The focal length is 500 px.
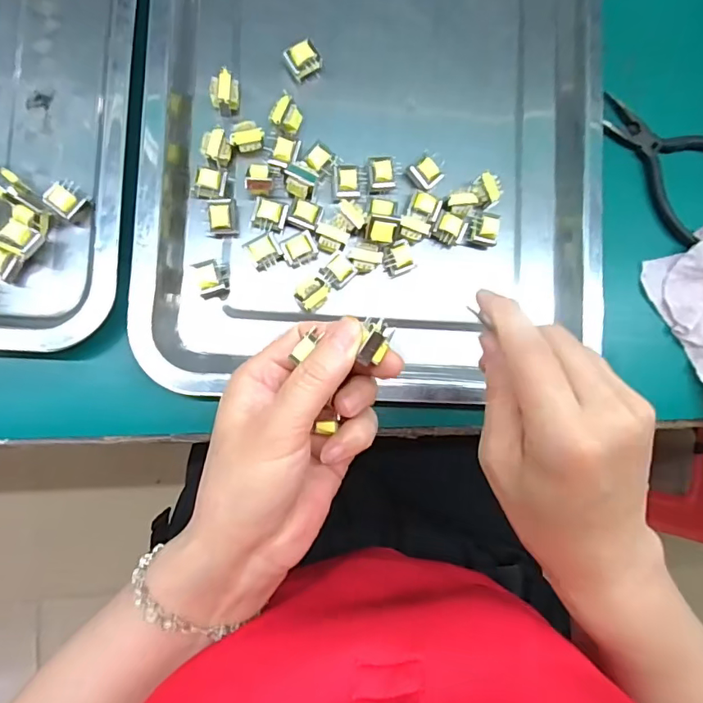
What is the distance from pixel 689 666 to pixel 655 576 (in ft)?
0.205

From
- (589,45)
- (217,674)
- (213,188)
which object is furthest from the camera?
(589,45)

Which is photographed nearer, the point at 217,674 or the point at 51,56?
the point at 217,674

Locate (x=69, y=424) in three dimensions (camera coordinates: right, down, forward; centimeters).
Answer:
(-17.2, 4.4, 30.4)

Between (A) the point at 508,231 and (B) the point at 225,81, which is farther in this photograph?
(A) the point at 508,231

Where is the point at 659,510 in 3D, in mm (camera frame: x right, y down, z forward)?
(494, 255, 799)

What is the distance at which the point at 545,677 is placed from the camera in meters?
0.199

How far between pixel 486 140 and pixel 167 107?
208mm

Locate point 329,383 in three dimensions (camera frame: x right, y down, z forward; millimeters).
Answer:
(-9, 14, 218)

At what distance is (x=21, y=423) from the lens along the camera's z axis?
299mm

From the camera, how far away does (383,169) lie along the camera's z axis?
0.313 metres

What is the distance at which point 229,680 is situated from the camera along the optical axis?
207 mm

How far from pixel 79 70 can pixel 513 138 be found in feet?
0.926

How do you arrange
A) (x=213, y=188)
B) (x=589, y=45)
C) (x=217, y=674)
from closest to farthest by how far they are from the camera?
(x=217, y=674), (x=213, y=188), (x=589, y=45)

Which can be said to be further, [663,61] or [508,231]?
[663,61]

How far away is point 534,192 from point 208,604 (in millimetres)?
318

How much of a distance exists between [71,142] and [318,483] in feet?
0.826

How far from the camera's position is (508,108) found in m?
0.342

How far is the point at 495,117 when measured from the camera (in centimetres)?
34.2

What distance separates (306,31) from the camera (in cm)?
32.7

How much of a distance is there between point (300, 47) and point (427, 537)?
1.200ft

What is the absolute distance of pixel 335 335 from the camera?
22.1cm

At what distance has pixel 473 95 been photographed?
34.1 cm
